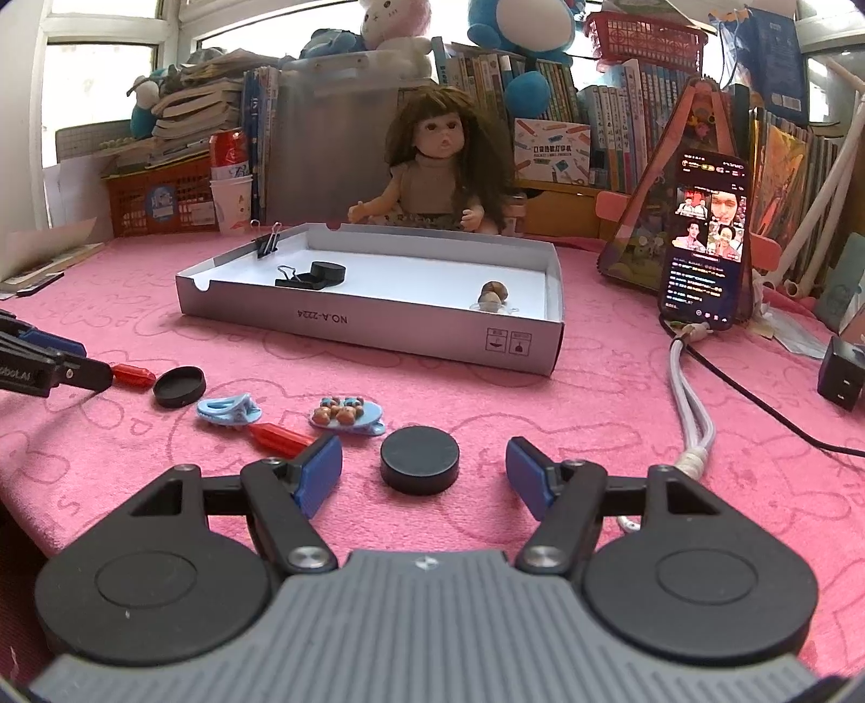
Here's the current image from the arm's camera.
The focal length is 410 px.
[request] Give the depth of the black puck at 419,457 relative to the camera. Report lengths in cm.
[reply] 16.0
[request] Planning a pinch grasp on the black puck at 419,457: how wide is it, in cm?
[reply] 3.2
[request] What distance separates the box at 373,330 from the black puck at 419,457, in cm?
[reply] 11.4
